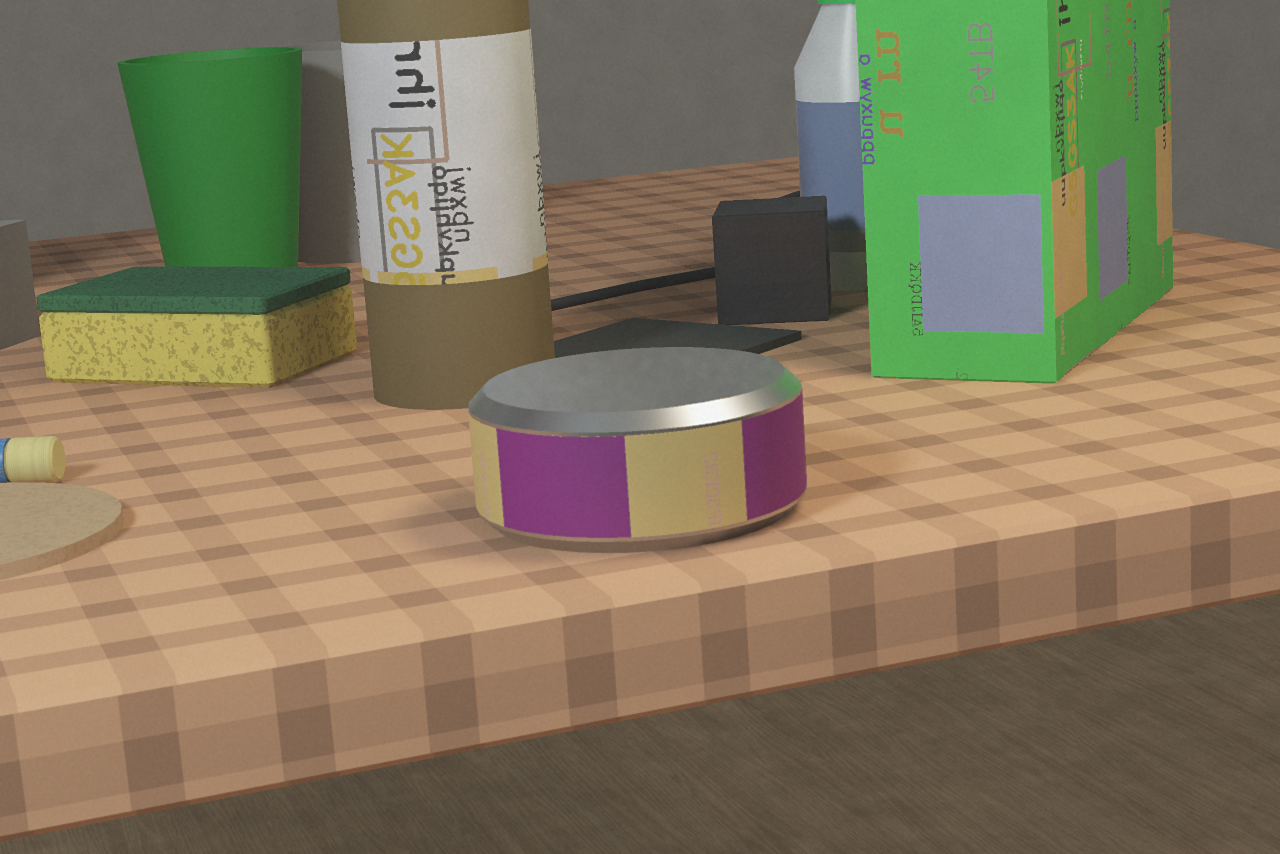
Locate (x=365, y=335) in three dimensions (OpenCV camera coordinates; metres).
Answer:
(-0.103, -0.034, 0.866)

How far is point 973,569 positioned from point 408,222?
0.243m

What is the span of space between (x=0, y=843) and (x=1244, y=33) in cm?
303.6

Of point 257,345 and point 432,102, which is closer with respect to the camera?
point 432,102

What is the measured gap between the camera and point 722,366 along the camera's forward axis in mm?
595

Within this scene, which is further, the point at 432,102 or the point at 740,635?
the point at 432,102

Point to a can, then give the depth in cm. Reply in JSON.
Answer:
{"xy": [638, 449], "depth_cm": 54.9}

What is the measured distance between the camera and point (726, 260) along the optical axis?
2.732 ft

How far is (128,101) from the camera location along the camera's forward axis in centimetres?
96.6

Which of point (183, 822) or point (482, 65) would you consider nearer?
point (482, 65)

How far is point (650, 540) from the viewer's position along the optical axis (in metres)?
0.555

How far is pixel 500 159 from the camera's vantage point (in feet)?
2.359

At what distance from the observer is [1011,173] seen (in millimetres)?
699

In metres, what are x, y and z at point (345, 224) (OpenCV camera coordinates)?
(-0.132, -0.091, 1.041)

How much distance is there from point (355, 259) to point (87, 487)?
1.354 feet

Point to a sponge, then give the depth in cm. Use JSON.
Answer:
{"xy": [198, 326], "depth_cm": 78.4}

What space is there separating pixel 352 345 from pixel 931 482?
0.948 ft

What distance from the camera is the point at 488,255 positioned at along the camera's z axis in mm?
722

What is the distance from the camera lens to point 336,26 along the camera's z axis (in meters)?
4.220
